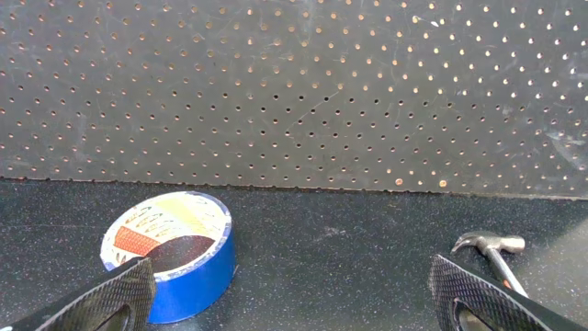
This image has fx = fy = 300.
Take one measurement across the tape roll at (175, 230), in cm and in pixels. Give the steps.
True size ≈ 9.4 cm
Edges: (139, 204), (215, 299)
Size in pixels = sqrt((215 - 139)^2 + (299 - 204)^2) = 122 px
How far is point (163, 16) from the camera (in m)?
0.274
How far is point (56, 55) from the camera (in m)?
0.289
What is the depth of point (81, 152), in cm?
32.9
